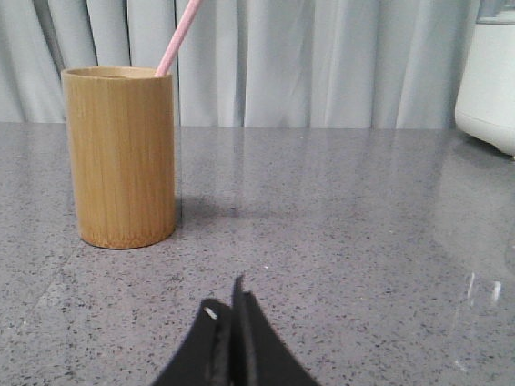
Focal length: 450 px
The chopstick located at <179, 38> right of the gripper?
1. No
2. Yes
1

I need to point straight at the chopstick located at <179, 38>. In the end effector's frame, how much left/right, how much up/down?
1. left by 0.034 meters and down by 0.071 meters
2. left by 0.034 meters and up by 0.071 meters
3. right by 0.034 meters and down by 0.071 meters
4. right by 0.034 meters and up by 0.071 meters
2

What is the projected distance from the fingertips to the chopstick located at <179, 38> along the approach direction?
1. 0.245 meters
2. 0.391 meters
1

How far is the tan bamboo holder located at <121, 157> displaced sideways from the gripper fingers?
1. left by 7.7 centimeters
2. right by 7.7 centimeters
1

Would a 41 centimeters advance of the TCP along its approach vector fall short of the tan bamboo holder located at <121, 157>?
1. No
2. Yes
1

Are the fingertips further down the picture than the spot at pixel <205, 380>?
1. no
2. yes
1

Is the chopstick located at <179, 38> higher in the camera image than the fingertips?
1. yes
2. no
1

